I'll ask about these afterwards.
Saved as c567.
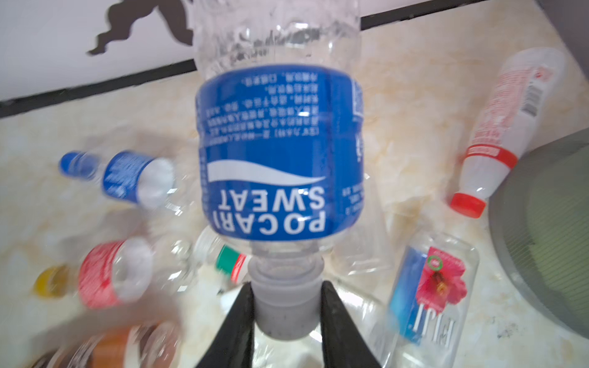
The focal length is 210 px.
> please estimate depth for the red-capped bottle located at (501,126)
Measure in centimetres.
24.6 centimeters from the camera.
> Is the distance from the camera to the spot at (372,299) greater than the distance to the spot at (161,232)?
No
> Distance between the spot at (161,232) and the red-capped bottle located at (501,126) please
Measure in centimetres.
Around 42.2 centimeters.
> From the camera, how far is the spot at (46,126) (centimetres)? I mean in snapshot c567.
Depth: 28.1 centimeters.
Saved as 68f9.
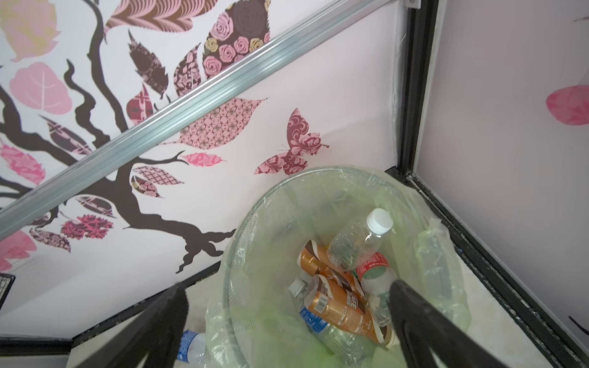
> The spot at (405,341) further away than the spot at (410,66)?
No
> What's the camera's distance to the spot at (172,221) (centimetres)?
Approximately 50.5 centimeters.
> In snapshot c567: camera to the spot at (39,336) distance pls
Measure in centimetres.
The camera is 23.6 centimeters from the spot at (39,336).
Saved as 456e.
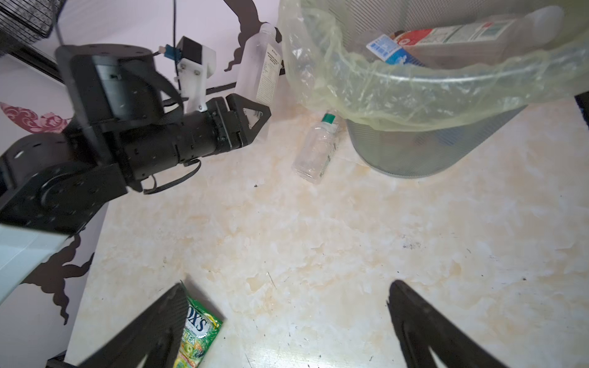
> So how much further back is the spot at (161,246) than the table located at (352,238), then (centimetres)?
Approximately 14.2 centimeters.
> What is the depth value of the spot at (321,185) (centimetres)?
44.1 centimeters, roughly.
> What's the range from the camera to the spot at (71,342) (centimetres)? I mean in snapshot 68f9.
Close to 68.6 centimeters.
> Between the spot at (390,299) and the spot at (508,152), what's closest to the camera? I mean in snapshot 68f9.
Closer: the spot at (390,299)
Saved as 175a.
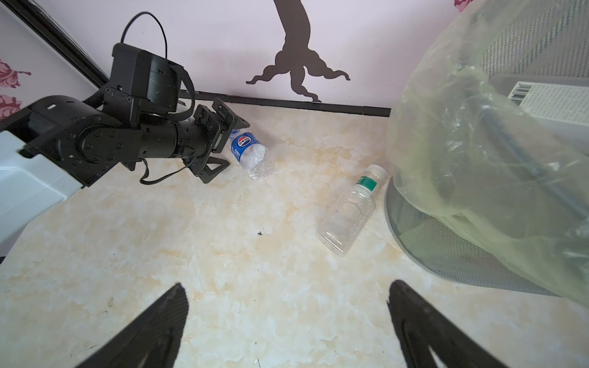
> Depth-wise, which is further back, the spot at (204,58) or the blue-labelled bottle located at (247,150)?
Looks like the spot at (204,58).
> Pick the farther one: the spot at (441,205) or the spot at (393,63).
The spot at (393,63) is more distant.
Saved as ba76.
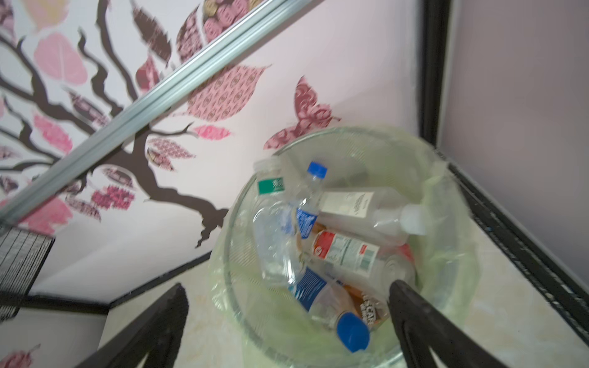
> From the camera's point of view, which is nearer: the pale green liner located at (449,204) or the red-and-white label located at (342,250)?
the pale green liner
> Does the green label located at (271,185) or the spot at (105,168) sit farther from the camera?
I'd go with the spot at (105,168).
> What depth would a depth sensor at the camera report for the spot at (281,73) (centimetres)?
Estimated at 37.6 centimeters.
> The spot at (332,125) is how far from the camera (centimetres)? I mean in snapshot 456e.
Somewhere near 41.8 centimeters.
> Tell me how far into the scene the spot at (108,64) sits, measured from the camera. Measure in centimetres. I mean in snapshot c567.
It's roughly 29.7 centimeters from the lens.
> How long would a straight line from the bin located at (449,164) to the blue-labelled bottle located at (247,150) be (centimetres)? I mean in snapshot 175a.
Close to 32.7 centimeters.
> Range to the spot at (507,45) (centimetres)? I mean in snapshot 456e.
I'd estimate 20.2 centimeters.
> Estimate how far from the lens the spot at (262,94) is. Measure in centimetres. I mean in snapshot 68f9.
36.3 centimeters from the camera.
